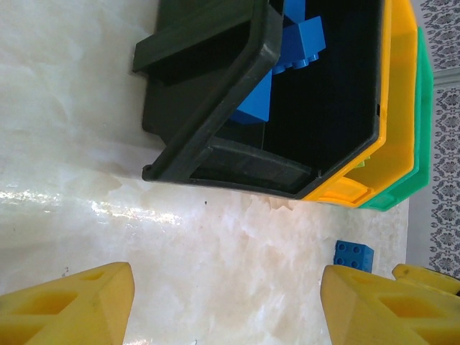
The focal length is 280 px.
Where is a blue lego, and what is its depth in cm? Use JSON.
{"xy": [355, 255], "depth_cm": 32.1}
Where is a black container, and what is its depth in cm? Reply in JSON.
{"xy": [206, 59], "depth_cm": 10.7}
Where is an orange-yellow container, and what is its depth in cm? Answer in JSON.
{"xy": [390, 162], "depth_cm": 26.1}
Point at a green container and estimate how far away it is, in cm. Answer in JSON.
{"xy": [420, 179], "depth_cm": 34.5}
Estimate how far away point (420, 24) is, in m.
0.591
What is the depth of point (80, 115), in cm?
11.8
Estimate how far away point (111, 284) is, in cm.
7.8
